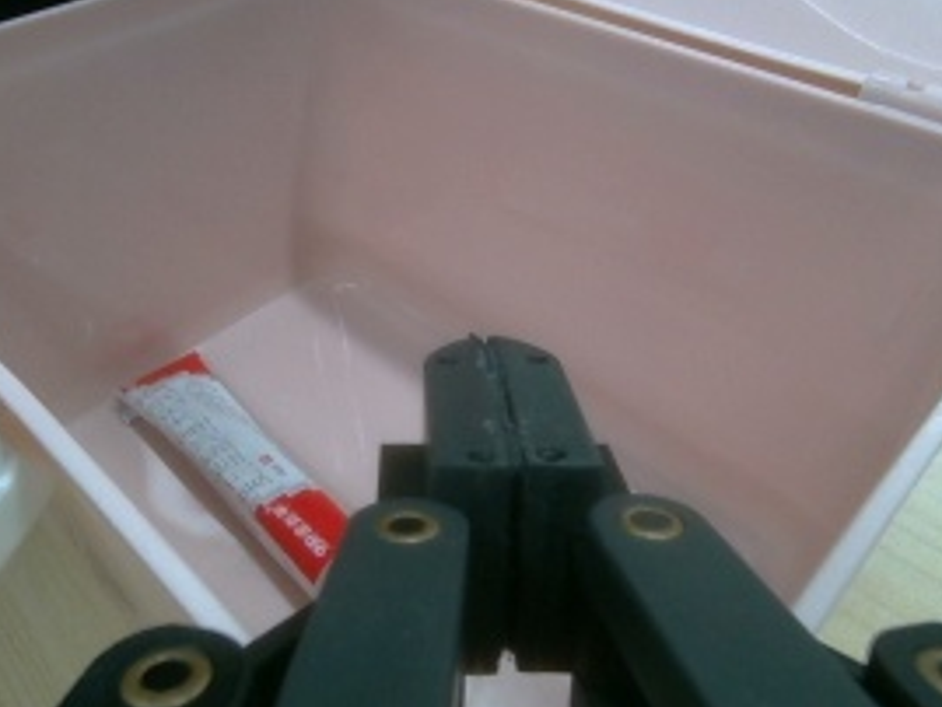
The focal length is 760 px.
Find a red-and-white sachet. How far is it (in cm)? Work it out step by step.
Location: (232, 456)
Edges: (221, 489), (273, 437)
Span in the image = √((273 − 221)² + (489 − 437)²) = 74 px
Physical span ≈ 2.2 cm
Distance = focal length × physical span / span in the image = 760 × 2.2 / 74 = 22.6 cm
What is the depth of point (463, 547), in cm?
6.7
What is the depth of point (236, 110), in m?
0.257
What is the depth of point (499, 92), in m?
0.230
